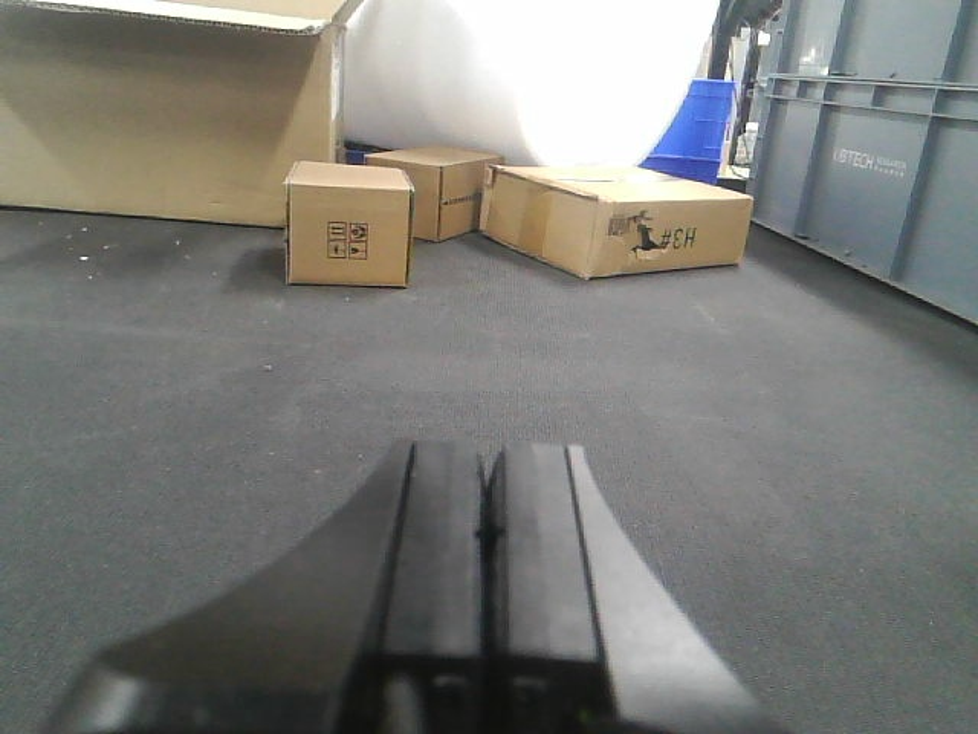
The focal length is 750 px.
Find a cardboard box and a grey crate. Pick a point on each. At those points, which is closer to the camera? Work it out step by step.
Cardboard box: at (596, 222), depth ≈ 80.6 cm
Grey crate: at (864, 175), depth ≈ 92.9 cm
Compare the depths: 80.6 < 92.9
Answer: cardboard box
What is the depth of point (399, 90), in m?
1.062
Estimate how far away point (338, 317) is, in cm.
64.3
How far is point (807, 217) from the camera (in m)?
1.054
